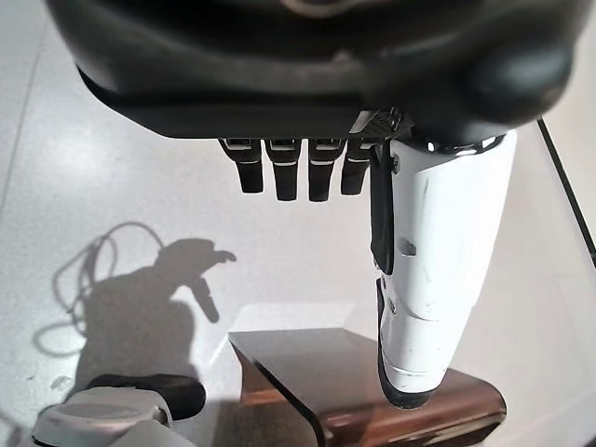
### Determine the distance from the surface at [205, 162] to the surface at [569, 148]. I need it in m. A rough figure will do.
1.53 m

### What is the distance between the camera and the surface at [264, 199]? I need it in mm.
694 mm

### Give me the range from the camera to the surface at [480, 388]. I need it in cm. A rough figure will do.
38 cm

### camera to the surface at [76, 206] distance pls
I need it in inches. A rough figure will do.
21 in

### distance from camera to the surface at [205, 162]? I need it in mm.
657 mm

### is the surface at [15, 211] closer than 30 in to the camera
yes

